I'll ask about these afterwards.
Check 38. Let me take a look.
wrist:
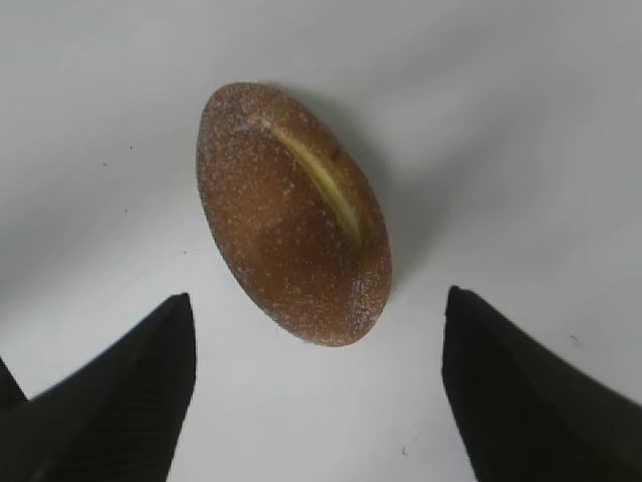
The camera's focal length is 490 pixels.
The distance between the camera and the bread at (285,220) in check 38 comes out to 171 mm.
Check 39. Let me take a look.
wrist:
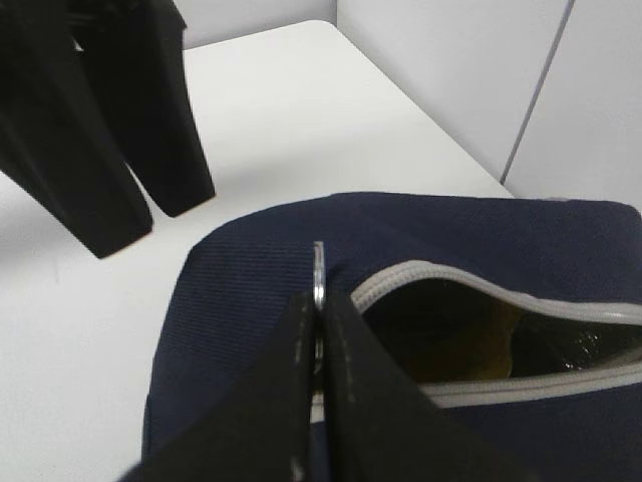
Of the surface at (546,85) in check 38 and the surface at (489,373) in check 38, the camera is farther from the surface at (546,85) in check 38.
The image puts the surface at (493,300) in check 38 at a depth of 239 mm.
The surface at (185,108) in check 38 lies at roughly 229 mm from the camera.
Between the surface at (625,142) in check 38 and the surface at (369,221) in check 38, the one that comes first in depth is the surface at (369,221) in check 38.
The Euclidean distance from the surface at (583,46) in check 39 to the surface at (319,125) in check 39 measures 285 mm.
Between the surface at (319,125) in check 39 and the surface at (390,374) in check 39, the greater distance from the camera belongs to the surface at (319,125) in check 39.
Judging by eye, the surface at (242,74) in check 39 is 651 mm from the camera.
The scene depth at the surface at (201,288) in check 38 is 235 mm.
